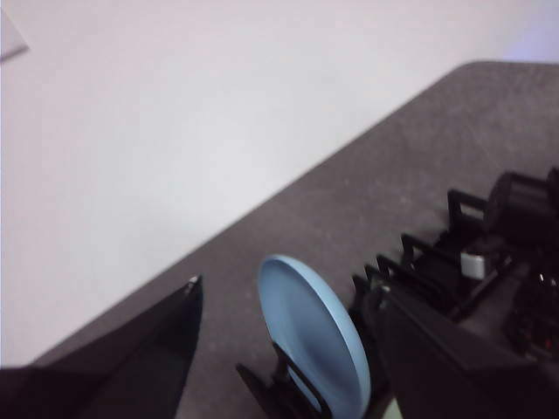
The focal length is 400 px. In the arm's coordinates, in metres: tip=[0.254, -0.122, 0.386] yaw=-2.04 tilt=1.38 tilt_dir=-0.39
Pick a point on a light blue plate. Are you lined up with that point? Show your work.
Light blue plate: at (319, 336)
Going straight down, the gripper lands: below the image
Gap right in the image ≈ -0.065 m
Gap up in the image ≈ 0.218 m
Image right, in the arm's axes = (cos(yaw), sin(yaw)) = (cos(-2.04), sin(-2.04)) = (-0.452, -0.892)
Image up, in the arm's axes = (-sin(yaw), cos(yaw)) = (0.892, -0.452)
Move = gap right × image right + gap up × image up = -0.065 × (-0.452, -0.892) + 0.218 × (0.892, -0.452) = (0.224, -0.041) m
Target = tip + move = (0.254, -0.122) + (0.224, -0.041) = (0.478, -0.163) m
Length of the move = √(0.224² + (-0.041)²) = 0.228 m
Lined up (within 0.02 m)? 0.228 ≥ 0.02, so no
